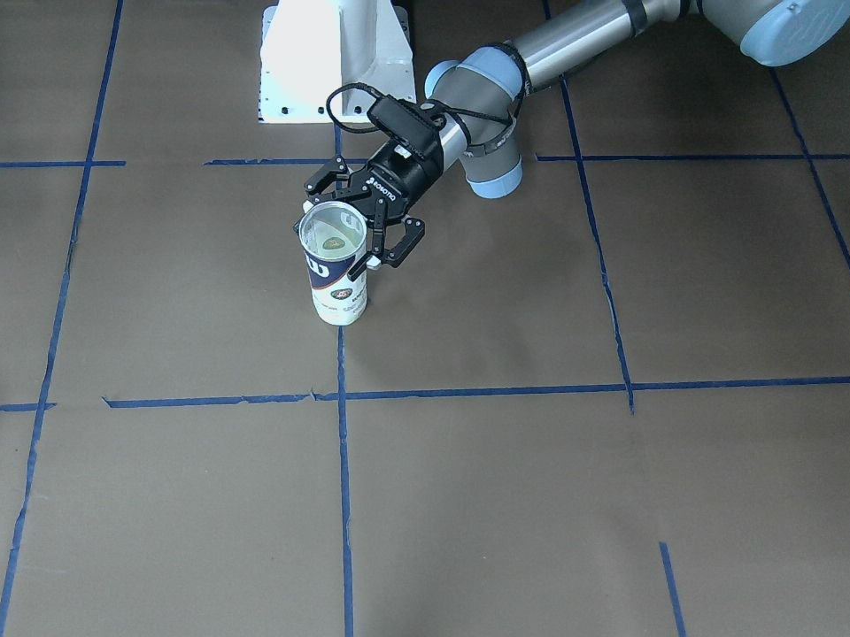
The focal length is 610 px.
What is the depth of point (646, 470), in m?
0.811
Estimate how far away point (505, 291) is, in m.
0.914
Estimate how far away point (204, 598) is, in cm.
72.5
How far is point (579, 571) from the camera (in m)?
0.755
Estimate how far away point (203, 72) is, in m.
1.062
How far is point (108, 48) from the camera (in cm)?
106.8
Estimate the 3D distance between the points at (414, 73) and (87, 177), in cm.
56.7
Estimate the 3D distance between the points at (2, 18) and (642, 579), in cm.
135.2
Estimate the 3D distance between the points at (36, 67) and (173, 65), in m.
0.233
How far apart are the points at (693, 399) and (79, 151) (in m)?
1.000
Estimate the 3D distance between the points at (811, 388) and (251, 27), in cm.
108.2
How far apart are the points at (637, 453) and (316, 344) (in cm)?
45.9
